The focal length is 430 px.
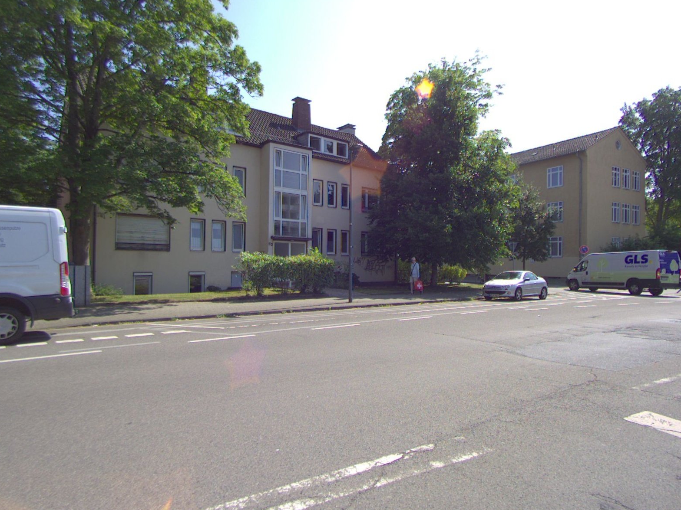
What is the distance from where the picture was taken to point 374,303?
1610 centimetres

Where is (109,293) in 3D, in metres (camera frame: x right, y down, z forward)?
(-8.30, 1.32, 15.04)

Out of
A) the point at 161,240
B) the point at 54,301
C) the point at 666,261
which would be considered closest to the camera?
the point at 54,301

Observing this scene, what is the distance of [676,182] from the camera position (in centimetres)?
4925

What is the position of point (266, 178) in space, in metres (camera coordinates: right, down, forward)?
(-3.91, -3.87, 22.47)

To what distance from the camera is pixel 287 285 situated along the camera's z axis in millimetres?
20344

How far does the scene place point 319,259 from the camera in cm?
1811

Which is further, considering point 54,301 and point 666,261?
point 666,261

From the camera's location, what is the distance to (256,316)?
11.3 meters

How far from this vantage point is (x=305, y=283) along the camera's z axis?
18226 millimetres

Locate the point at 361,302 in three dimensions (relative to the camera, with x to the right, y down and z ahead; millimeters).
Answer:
(743, 1710, 15865)

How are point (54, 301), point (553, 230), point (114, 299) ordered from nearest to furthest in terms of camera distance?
1. point (54, 301)
2. point (114, 299)
3. point (553, 230)

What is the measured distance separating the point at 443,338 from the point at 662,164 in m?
54.6

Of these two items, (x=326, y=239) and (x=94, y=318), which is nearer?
(x=94, y=318)

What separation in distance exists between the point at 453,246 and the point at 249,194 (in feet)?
39.1

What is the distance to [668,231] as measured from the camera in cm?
4030

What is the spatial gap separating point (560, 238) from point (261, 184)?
1389 inches

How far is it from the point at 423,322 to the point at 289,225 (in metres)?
15.7

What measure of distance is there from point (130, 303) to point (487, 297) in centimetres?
1492

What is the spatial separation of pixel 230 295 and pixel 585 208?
132ft

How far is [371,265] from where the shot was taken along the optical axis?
28.9 meters

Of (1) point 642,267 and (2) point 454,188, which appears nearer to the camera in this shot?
(2) point 454,188

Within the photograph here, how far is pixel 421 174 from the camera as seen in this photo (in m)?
24.6
